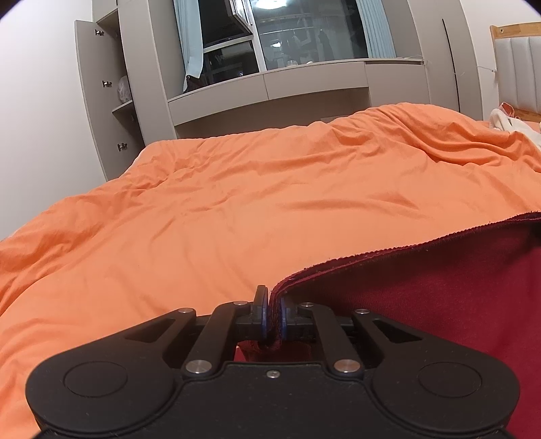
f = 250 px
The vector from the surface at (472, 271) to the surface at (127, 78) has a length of 2.327 metres.
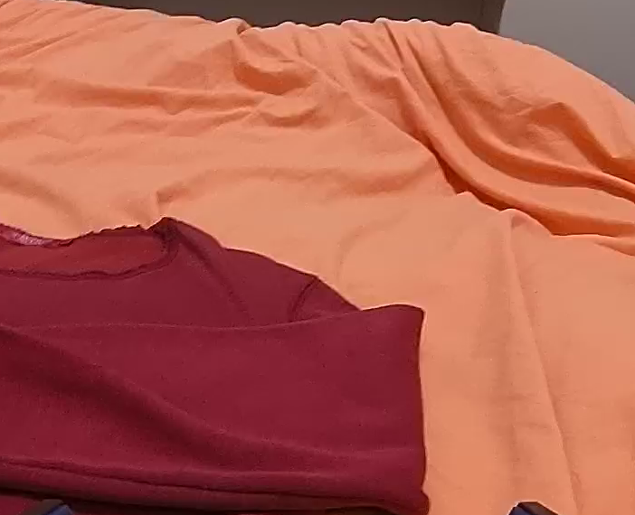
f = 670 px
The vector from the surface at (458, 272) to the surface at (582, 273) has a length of 0.098 metres.
